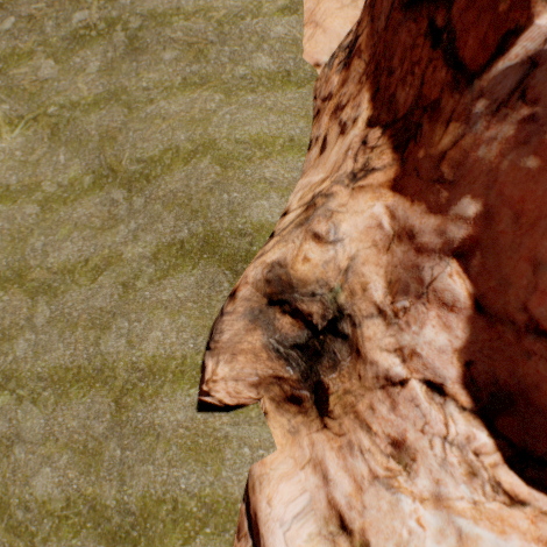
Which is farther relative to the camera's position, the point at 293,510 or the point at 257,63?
the point at 257,63

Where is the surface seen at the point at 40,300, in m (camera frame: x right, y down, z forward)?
(-6.81, 0.83, 10.98)

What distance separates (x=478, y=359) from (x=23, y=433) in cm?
1088

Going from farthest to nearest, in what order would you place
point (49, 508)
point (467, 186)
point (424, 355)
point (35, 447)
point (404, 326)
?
point (35, 447) → point (49, 508) → point (404, 326) → point (424, 355) → point (467, 186)

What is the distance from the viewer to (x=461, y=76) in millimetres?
5241

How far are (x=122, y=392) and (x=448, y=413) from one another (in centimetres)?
737

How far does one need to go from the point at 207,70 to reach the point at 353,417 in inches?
459

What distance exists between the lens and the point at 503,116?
451 centimetres

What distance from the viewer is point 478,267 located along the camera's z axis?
15.7 feet

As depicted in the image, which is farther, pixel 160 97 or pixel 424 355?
pixel 160 97

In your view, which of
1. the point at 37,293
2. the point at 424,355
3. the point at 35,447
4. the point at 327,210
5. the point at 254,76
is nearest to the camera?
the point at 424,355

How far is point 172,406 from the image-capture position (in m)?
8.40

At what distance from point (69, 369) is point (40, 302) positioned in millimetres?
2465

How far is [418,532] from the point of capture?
15.4ft

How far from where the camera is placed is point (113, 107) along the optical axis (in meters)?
12.8

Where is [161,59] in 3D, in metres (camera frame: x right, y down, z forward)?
(-3.79, -7.21, 13.07)

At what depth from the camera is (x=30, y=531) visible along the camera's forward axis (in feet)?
28.4

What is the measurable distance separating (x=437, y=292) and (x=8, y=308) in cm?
1182

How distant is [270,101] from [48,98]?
8.31 m

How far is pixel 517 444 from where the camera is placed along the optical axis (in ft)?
14.0

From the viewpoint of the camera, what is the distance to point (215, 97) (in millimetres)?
12011

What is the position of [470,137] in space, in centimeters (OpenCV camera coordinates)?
(262, -179, 499)

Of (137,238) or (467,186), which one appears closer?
(467,186)
